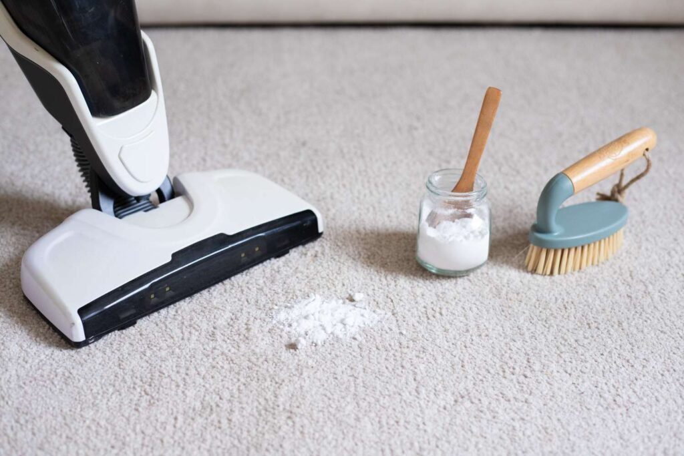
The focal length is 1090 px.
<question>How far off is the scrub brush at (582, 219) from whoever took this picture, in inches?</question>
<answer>That's 35.8 inches.</answer>
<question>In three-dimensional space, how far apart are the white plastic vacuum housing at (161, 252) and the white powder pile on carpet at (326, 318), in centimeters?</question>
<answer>About 14.2 centimeters.</answer>
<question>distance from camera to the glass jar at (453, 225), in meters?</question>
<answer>Somewhere near 0.884 meters.</answer>
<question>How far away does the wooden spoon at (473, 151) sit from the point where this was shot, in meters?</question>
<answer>The wooden spoon at (473, 151) sits about 0.868 meters away.</answer>
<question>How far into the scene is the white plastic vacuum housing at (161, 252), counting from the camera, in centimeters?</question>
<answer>Roughly 86.4 centimeters from the viewpoint.</answer>
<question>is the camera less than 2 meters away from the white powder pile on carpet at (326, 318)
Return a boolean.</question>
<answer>true</answer>
